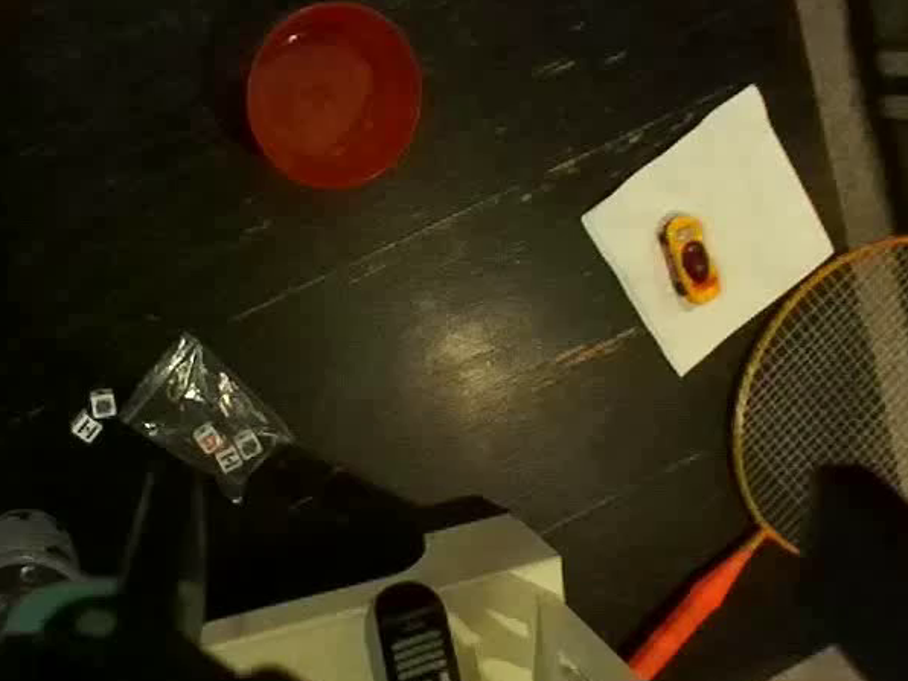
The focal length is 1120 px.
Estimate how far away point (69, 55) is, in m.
0.75
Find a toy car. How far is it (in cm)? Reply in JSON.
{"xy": [690, 265], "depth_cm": 89.1}
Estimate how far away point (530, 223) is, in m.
0.85
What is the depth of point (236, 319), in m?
0.82
